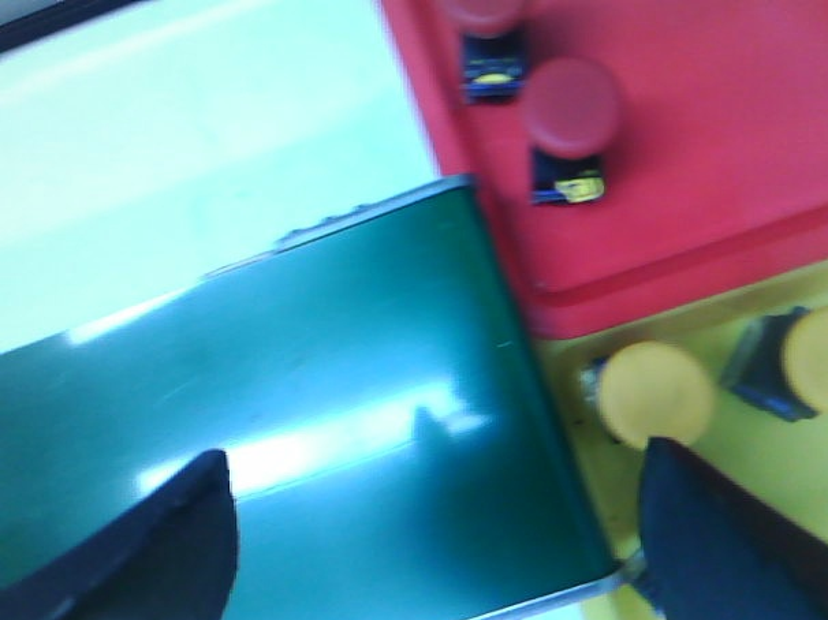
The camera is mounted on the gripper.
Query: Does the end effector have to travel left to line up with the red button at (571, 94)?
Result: No.
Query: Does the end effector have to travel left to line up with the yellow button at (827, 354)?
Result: No.
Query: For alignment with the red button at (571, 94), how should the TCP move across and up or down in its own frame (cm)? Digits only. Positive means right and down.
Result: [4.5, -5.9]
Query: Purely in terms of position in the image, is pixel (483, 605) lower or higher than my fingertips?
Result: Lower.
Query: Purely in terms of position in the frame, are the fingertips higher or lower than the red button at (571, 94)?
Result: Lower.
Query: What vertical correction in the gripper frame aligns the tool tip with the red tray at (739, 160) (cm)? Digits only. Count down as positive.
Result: -2.7
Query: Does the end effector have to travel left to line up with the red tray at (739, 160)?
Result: No.
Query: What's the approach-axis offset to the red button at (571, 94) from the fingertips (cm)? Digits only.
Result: 15.6
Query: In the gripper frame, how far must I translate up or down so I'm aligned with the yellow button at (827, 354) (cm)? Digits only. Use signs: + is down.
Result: 2.1
